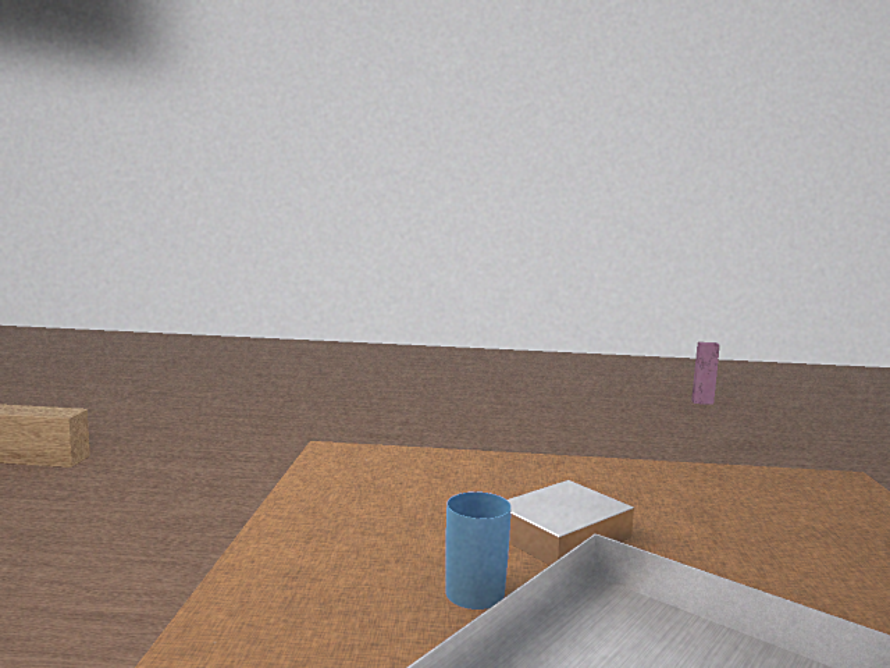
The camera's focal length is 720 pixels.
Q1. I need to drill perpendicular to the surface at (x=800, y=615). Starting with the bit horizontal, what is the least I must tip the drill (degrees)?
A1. 0°

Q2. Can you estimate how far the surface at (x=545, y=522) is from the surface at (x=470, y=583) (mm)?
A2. 157 mm

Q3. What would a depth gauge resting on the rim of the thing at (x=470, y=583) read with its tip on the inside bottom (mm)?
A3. 98 mm

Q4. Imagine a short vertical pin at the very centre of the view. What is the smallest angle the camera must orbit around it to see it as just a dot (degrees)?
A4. 79°

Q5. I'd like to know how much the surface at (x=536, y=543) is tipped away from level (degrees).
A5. 90°

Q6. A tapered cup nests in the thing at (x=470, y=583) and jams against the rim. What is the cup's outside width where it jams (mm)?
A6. 67 mm

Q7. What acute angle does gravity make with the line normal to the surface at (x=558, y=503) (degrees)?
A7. 0°

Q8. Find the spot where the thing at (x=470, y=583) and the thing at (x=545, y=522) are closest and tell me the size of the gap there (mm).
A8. 78 mm

